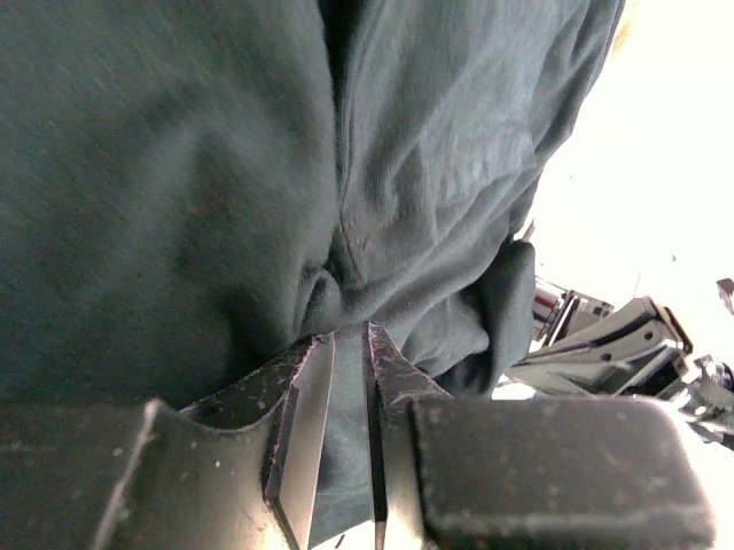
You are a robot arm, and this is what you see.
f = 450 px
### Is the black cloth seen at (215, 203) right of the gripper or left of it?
Going by the photo, left.

